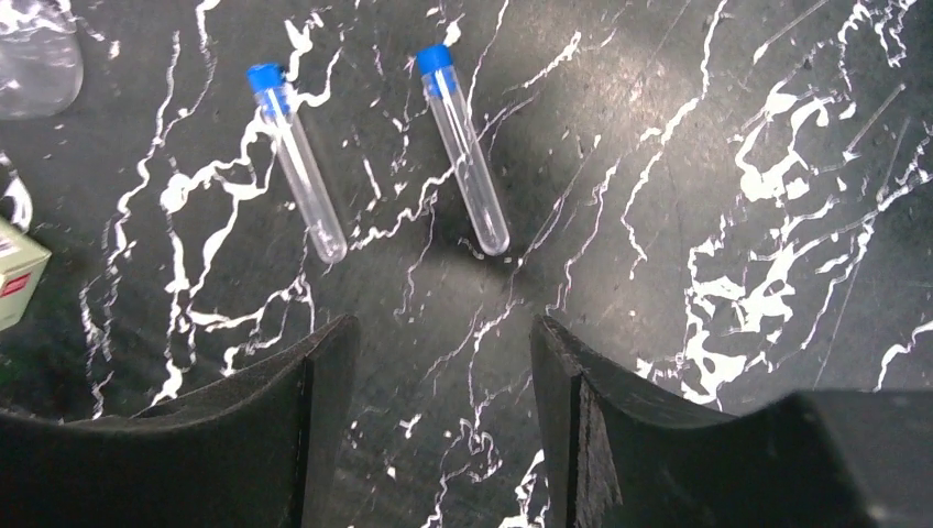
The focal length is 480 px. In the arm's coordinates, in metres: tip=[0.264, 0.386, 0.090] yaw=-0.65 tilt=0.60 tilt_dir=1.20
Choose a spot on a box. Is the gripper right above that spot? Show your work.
Box: at (24, 255)
Going straight down, the gripper lands at: (475, 264)
Gap right in the picture ≈ -0.223 m
Gap up in the picture ≈ 0.000 m
Picture right, in the arm's axes = (cos(yaw), sin(yaw)) = (cos(-0.65), sin(-0.65)) = (0.796, -0.605)
Picture up, in the arm's axes = (-sin(yaw), cos(yaw)) = (0.605, 0.796)
Move = gap right × picture right + gap up × picture up = -0.223 × (0.796, -0.605) + 0.000 × (0.605, 0.796) = (-0.178, 0.135) m
Target = tip + move = (0.264, 0.386) + (-0.178, 0.135) = (0.086, 0.521) m
Length of the move = √((-0.178)² + 0.135²) = 0.223 m
Lined up (within 0.02 m)? 0.223 ≥ 0.02, so no
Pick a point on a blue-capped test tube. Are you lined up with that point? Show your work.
Blue-capped test tube: at (436, 63)
Going straight down, the gripper lands at: (475, 264)
Gap right in the picture ≈ -0.012 m
Gap up in the picture ≈ 0.082 m
Picture right, in the arm's axes = (cos(yaw), sin(yaw)) = (cos(-0.65), sin(-0.65)) = (0.796, -0.605)
Picture up, in the arm's axes = (-sin(yaw), cos(yaw)) = (0.605, 0.796)
Move = gap right × picture right + gap up × picture up = -0.012 × (0.796, -0.605) + 0.082 × (0.605, 0.796) = (0.040, 0.073) m
Target = tip + move = (0.264, 0.386) + (0.040, 0.073) = (0.304, 0.459) m
Length of the move = √(0.040² + 0.073²) = 0.083 m
Lined up (within 0.02 m)? 0.083 ≥ 0.02, so no
